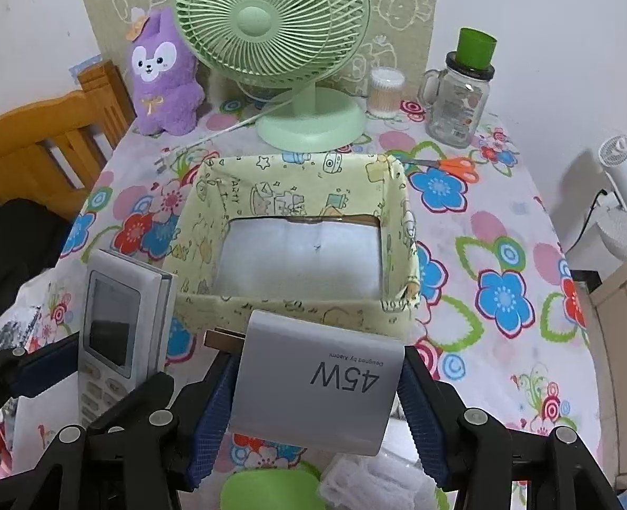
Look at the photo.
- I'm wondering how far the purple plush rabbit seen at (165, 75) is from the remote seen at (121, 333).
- 458 millimeters
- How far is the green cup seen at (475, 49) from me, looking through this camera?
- 327 millimeters
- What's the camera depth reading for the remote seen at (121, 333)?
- 120 millimeters
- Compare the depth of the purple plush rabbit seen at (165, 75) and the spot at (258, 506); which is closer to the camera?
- the spot at (258, 506)
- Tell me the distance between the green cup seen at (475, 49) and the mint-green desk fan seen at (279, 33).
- 259 millimeters
